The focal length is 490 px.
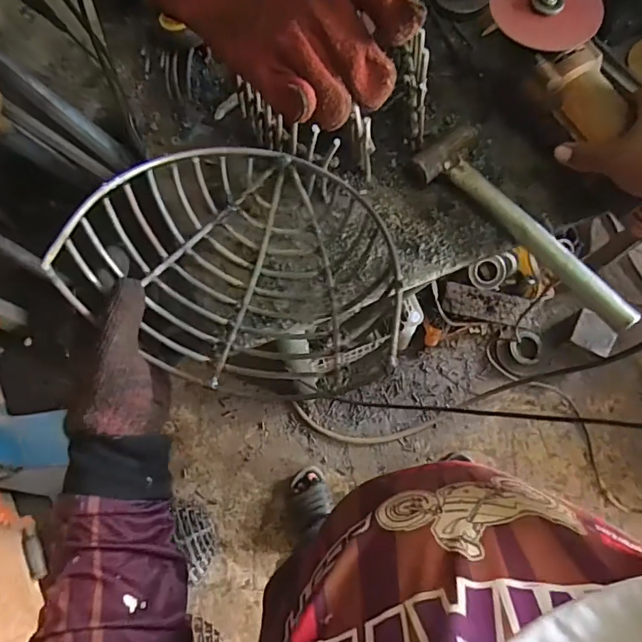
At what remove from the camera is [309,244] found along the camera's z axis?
1.550 ft

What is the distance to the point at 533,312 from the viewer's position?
126.8cm

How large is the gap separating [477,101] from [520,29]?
0.265 feet

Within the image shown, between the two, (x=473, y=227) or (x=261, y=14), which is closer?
(x=261, y=14)

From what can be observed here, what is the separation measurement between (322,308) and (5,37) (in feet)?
3.643

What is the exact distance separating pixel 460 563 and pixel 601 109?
40.3 cm

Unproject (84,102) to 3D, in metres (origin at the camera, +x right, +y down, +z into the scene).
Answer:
(-0.604, -0.557, 1.250)

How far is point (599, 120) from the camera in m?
0.435

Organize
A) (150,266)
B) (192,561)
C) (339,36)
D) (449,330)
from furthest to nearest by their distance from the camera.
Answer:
(449,330) > (192,561) > (150,266) > (339,36)

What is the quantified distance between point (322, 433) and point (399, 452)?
208mm

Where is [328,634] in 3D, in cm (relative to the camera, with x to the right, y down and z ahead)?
(0.4, 17.2, 26.9)

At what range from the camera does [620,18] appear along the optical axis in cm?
50.1

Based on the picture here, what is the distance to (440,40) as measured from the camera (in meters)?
0.536

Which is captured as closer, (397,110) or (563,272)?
(563,272)

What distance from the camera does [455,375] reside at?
1312 mm

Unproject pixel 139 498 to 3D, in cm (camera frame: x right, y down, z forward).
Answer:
(-12.9, 12.6, 34.9)

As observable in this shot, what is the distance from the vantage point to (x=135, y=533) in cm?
33.5

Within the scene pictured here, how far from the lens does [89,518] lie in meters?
0.329

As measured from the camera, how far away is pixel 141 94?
1.715 ft

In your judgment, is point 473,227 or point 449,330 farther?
point 449,330

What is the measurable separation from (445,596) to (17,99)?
1.181 metres

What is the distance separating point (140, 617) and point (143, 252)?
269 mm

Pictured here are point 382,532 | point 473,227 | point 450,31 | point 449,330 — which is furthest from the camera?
point 449,330
